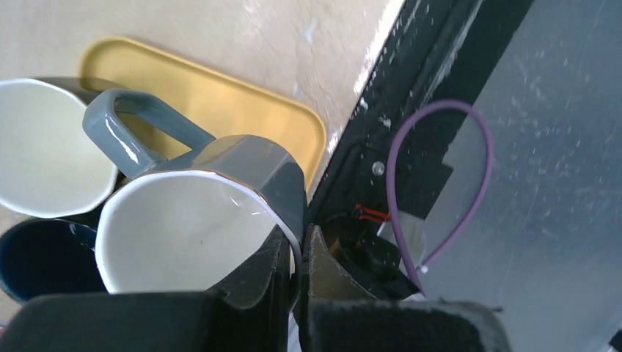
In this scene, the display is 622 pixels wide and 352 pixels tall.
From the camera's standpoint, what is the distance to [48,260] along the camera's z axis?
0.862 feet

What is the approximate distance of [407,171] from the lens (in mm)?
334

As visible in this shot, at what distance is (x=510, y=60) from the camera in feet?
1.012

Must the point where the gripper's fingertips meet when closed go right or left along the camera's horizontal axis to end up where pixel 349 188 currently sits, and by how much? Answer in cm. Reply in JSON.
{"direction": "right", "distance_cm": 4.3}

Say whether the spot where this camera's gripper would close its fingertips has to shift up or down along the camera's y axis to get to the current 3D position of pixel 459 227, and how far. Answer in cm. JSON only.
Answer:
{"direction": "down", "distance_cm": 3.2}

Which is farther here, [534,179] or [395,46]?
[534,179]

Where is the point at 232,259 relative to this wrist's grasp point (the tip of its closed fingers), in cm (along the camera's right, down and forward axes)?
(-3.4, 1.7, 1.2)

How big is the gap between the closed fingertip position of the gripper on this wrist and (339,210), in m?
0.191

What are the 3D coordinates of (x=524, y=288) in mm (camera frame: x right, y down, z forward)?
(273, 144, 408)

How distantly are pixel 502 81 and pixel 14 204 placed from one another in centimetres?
40.6

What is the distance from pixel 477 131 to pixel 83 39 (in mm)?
377

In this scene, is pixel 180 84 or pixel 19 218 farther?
pixel 19 218

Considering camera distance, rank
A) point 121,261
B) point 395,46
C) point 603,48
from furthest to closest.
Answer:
point 603,48, point 395,46, point 121,261

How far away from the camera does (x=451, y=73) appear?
0.306 meters

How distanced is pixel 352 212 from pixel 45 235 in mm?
276

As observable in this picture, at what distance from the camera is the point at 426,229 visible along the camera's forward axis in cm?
35.9

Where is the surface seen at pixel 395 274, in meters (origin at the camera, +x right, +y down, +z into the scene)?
(0.059, 0.070, 0.231)

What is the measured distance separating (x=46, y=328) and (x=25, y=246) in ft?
0.954

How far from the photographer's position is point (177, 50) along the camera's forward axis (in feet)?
0.902

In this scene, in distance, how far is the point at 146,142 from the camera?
295 millimetres

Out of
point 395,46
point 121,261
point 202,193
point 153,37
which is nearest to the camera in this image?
point 121,261

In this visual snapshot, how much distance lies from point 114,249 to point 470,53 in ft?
1.068

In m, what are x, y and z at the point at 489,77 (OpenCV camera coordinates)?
(0.173, -0.101, 0.311)

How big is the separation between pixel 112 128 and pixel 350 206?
253mm

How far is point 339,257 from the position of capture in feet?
0.733

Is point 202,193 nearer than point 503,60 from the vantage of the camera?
Yes

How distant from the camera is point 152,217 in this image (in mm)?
135
